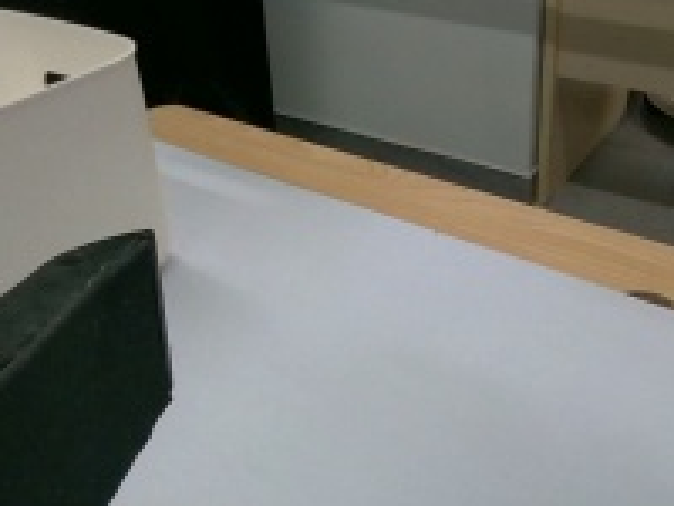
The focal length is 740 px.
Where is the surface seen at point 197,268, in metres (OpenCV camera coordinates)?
(-0.090, 0.009, 0.500)

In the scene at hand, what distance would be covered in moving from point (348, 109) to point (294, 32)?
0.231 metres

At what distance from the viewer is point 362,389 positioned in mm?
392

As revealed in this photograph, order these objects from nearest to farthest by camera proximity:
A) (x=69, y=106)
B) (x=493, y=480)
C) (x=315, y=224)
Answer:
(x=493, y=480)
(x=69, y=106)
(x=315, y=224)

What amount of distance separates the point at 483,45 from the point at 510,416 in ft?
4.258

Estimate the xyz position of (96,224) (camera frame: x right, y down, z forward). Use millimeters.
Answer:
(-133, -17, 433)

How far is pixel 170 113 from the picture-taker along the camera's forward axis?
2.541 feet

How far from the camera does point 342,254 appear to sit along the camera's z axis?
498mm

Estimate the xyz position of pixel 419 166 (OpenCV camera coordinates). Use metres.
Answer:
(0.205, -0.211, 1.781)

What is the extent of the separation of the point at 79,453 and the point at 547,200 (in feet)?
5.567

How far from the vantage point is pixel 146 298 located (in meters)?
0.090

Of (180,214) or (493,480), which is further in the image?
(180,214)

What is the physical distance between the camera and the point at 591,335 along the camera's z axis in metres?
0.405

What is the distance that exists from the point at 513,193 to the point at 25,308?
1675mm

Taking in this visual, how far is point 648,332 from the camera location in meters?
0.401

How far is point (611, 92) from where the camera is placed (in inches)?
72.76

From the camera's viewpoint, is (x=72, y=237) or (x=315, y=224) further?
(x=315, y=224)

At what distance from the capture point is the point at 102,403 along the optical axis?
3.18 inches

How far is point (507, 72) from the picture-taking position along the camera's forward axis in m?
1.529

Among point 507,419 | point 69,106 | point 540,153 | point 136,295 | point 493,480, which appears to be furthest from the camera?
point 540,153

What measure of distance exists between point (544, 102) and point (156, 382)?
61.05 inches

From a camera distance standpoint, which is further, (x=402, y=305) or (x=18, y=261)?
(x=402, y=305)
